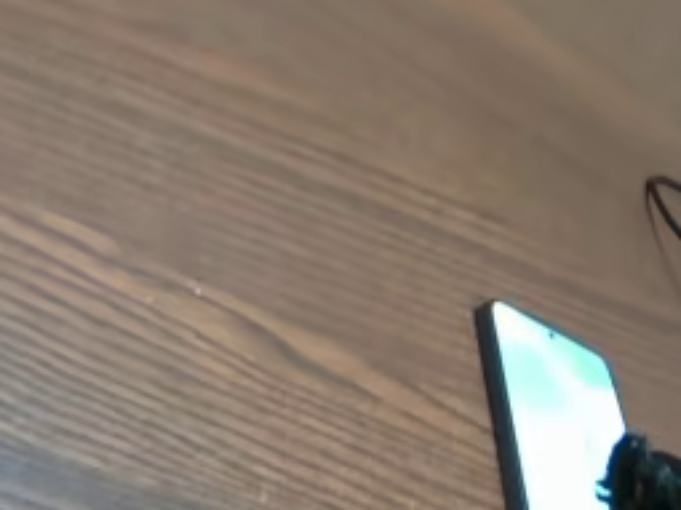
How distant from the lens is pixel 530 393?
357mm

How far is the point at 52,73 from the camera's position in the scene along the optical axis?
0.28m

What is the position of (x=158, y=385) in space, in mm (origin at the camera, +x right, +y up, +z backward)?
(-51, -37, -242)

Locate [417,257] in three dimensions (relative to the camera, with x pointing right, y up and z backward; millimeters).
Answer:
(30, -1, -370)

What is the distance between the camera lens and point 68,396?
0.723 feet

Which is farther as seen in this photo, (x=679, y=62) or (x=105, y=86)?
(x=679, y=62)

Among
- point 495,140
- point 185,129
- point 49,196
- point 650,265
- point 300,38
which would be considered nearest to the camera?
point 49,196

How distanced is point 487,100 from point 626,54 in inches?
9.30

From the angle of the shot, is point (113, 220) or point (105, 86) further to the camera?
point (105, 86)

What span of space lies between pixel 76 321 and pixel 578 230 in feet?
1.07

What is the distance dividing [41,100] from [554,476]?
226 mm

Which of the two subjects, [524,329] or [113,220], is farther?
[524,329]

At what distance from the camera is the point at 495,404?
0.35m

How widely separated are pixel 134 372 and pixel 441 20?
0.37 m

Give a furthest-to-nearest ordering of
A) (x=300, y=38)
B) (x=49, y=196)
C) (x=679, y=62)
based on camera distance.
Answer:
(x=679, y=62), (x=300, y=38), (x=49, y=196)

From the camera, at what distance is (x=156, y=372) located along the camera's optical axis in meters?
0.24

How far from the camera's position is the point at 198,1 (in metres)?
0.36

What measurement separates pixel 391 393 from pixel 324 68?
16.8 cm

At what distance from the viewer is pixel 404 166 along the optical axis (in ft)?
1.33

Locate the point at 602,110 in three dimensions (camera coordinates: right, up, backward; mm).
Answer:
(179, 102, -633)

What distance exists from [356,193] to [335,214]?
2.2 centimetres

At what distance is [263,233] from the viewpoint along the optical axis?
0.31 metres

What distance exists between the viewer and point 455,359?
0.35 meters
